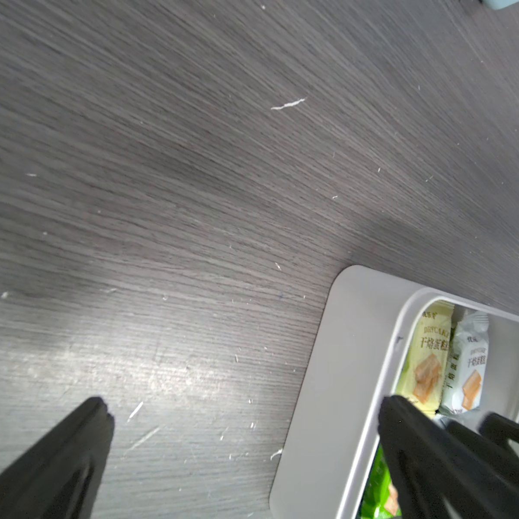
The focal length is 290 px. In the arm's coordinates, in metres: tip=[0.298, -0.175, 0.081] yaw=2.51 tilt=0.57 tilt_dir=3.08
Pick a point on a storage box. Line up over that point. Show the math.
Storage box: at (377, 303)
Spot straight below the gripper: (175, 335)
Error right in the picture: about 0.109 m
Error up in the picture: about 0.008 m
Picture right, in the arm's axes = (cos(yaw), sin(yaw)) = (cos(2.51), sin(2.51)) = (-0.807, 0.590)
Picture up, in the arm's axes = (-sin(yaw), cos(yaw)) = (-0.590, -0.807)
Move = error right * picture right + error up * picture up = 0.109 * (-0.807, 0.590) + 0.008 * (-0.590, -0.807) = (-0.093, 0.058) m
Target = tip + move = (0.298, -0.175) + (-0.093, 0.058) = (0.205, -0.117) m
Distance to move = sqrt((-0.093)^2 + 0.058^2) = 0.110 m
Lined up already (within 0.02 m)? 0.110 >= 0.02, so no
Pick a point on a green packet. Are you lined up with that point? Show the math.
Green packet: at (377, 489)
Spot straight below the gripper: (175, 335)
Error right in the picture: about 0.136 m
Error up in the picture: about -0.131 m
Picture right, in the arm's axes = (cos(yaw), sin(yaw)) = (cos(2.51), sin(2.51)) = (-0.807, 0.590)
Picture up, in the arm's axes = (-sin(yaw), cos(yaw)) = (-0.590, -0.807)
Move = error right * picture right + error up * picture up = 0.136 * (-0.807, 0.590) + (-0.131) * (-0.590, -0.807) = (-0.032, 0.186) m
Target = tip + move = (0.298, -0.175) + (-0.032, 0.186) = (0.266, 0.011) m
Distance to move = sqrt((-0.032)^2 + 0.186^2) = 0.189 m
Lined up (within 0.02 m)? 0.189 >= 0.02, so no
